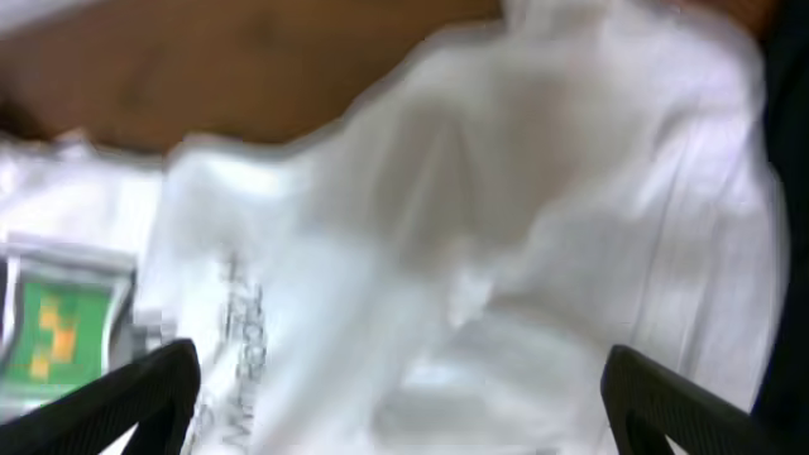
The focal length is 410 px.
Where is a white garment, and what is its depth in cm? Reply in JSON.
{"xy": [411, 264], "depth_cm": 21.5}
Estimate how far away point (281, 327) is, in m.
0.22
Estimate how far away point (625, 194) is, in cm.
20.4
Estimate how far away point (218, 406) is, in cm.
21.5
